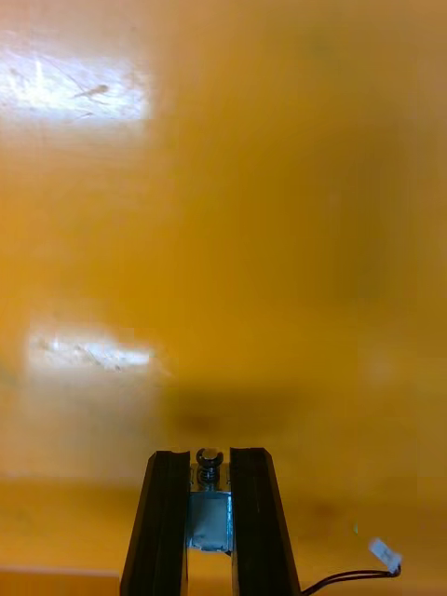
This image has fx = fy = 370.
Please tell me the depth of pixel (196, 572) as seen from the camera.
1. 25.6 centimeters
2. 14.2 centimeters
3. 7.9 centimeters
2. 14.2 centimeters
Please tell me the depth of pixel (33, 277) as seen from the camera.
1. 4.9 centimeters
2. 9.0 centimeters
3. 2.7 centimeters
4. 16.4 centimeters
2. 9.0 centimeters
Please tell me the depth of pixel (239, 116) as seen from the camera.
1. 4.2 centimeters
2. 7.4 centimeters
2. 7.4 centimeters
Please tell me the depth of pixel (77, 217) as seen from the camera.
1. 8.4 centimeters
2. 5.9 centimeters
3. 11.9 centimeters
1. 8.4 centimeters
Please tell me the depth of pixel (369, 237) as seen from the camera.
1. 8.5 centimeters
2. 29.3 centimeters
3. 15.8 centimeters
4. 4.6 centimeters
1. 8.5 centimeters
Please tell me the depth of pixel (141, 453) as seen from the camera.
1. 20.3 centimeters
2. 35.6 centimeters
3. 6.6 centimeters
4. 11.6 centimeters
4. 11.6 centimeters
